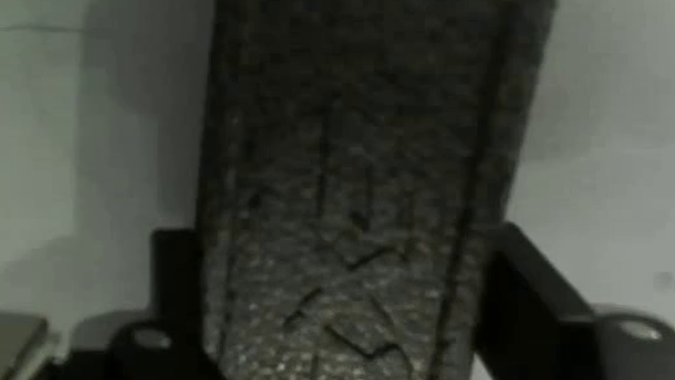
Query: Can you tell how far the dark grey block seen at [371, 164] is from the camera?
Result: 16.2 centimeters
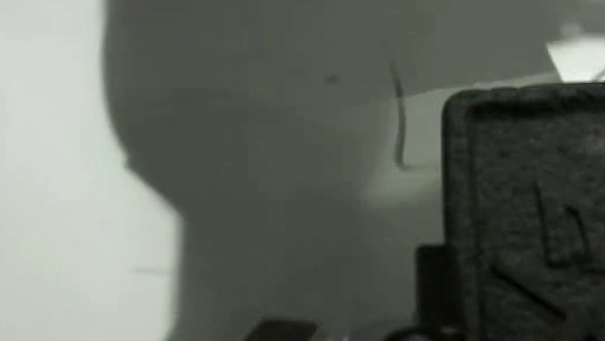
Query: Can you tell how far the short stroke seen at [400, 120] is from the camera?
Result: 29.9 centimeters
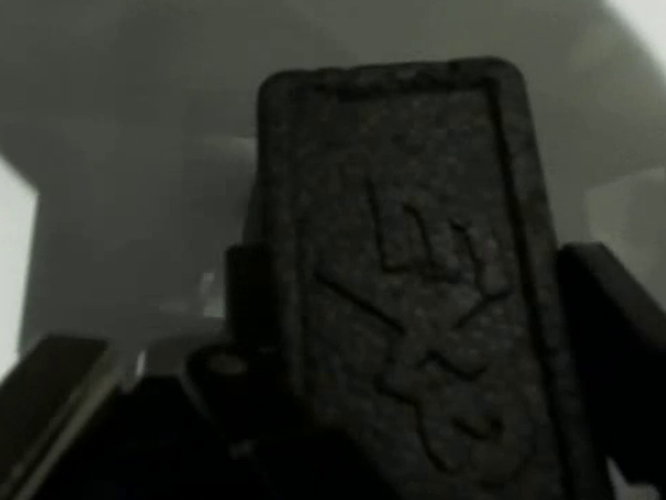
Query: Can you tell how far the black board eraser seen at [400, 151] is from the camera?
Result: 16.9 centimeters
